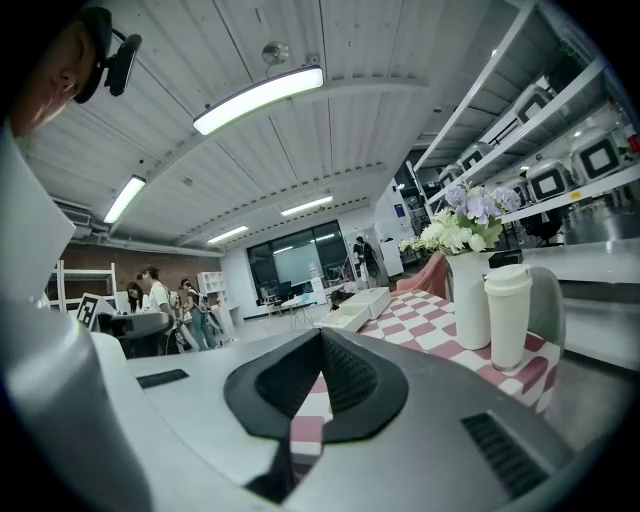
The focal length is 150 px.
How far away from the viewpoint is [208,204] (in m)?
2.654

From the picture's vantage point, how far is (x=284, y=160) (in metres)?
2.277

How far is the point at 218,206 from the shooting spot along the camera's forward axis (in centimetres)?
286.3

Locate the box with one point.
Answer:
[359, 310]

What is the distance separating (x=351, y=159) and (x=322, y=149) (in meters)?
0.744

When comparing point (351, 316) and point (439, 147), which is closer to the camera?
point (351, 316)

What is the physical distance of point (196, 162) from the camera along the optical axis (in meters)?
1.592

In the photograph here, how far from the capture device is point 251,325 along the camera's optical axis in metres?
4.077

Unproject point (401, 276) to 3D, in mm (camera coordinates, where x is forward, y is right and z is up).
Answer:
(4033, 2287, -642)

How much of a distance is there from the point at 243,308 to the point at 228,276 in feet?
4.342

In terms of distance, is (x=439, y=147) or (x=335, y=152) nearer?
(x=439, y=147)

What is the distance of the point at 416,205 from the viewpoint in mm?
5144

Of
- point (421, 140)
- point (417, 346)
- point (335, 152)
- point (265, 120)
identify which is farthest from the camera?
point (421, 140)

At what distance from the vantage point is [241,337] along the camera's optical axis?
3106mm

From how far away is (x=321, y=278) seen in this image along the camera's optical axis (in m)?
5.192

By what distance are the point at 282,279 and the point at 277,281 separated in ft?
0.632

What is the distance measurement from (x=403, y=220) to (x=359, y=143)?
3.466 metres

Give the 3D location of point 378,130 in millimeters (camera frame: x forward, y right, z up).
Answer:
(2010, 939, 2075)
